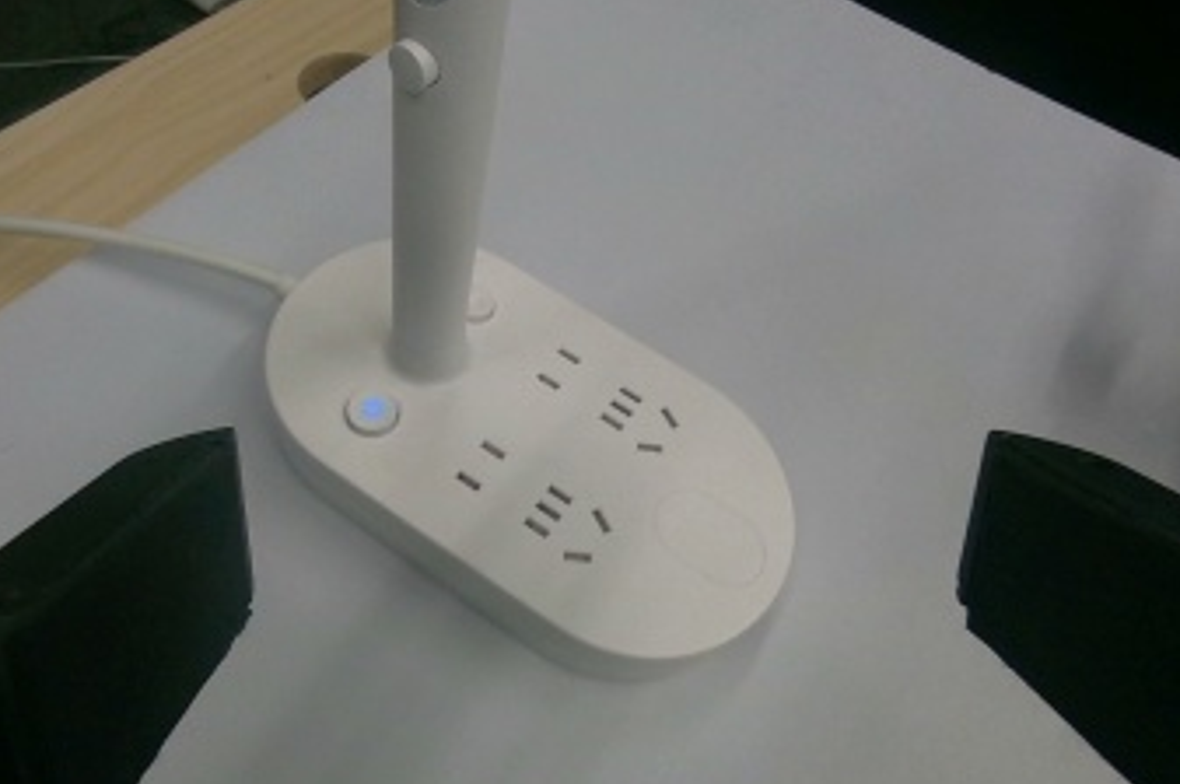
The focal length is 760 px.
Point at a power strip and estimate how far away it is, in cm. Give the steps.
Position in the image: (565, 477)
Edges: (292, 297), (764, 611)
Span in pixels = sqrt((764 - 292)^2 + (611 - 297)^2) = 567 px
Actual span: about 17.5 cm
Distance = focal length * actual span / span in pixels = 760 * 17.5 / 567 = 23.5 cm
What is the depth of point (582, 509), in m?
0.23
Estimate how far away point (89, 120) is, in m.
0.34
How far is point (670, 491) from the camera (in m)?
0.23
